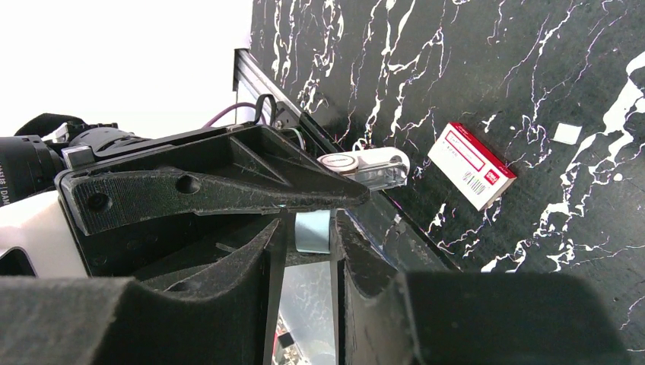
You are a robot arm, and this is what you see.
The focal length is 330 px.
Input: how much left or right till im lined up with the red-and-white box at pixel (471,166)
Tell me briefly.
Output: 130 millimeters right, roughly.
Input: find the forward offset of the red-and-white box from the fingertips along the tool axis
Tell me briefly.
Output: Something like 100 millimeters.
